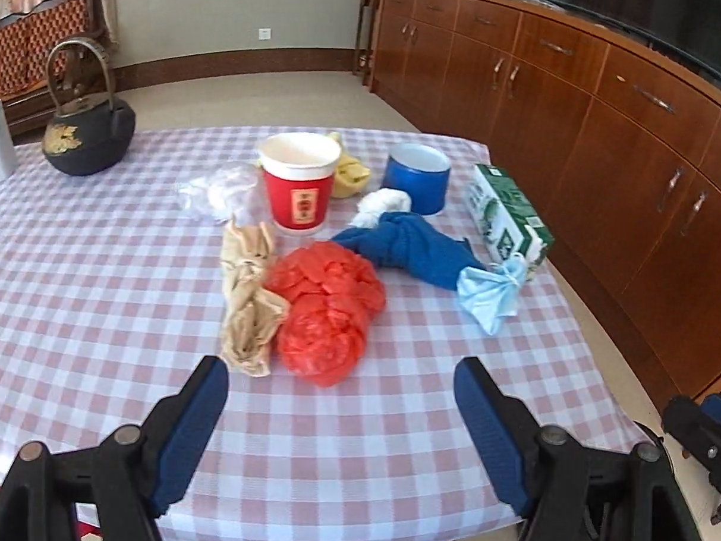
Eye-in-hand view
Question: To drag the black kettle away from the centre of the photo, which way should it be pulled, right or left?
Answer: Left.

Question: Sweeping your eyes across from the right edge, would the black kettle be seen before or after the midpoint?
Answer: After.

